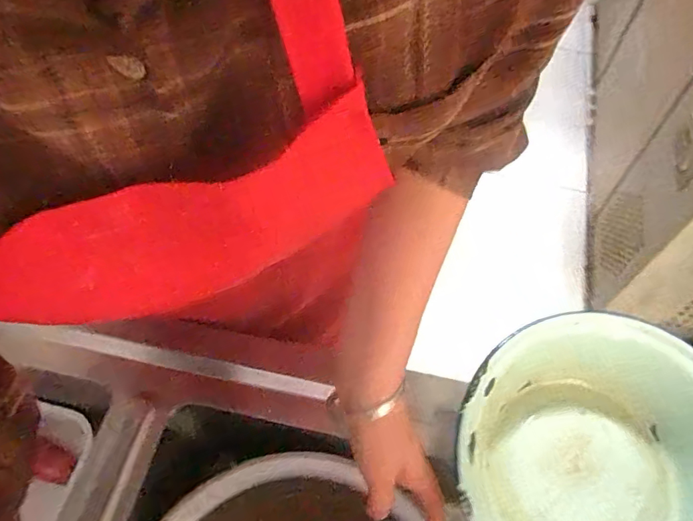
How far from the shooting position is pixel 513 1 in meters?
0.176

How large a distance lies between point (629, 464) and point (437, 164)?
1.004 feet

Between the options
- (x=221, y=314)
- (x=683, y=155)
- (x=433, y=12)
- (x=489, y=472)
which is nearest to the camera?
(x=433, y=12)

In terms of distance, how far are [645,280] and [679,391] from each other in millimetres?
807

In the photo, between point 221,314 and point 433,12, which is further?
point 221,314

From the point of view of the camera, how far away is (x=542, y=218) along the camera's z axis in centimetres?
166.1

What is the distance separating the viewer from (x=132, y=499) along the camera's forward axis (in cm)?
39.8

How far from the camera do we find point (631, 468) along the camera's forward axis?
394 mm

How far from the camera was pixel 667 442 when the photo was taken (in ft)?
1.293

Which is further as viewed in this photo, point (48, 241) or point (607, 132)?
point (607, 132)

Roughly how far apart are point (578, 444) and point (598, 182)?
1327 mm

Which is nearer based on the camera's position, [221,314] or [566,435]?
[566,435]

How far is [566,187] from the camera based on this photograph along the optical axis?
1.661 m

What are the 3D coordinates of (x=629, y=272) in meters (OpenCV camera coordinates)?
(0.671, 0.032, 1.127)

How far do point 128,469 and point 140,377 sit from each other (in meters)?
0.078

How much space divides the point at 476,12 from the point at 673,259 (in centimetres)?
105.1

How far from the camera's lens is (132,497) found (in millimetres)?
399

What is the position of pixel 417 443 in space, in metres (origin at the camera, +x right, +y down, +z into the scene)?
(0.051, 0.131, 0.340)

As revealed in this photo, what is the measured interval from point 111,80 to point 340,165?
0.308ft

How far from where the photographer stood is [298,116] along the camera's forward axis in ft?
0.603

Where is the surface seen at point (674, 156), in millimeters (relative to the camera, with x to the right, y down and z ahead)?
(672, -209, 980)

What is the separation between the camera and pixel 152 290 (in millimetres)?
223

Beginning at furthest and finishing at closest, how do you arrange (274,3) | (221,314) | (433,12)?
(221,314) > (433,12) > (274,3)
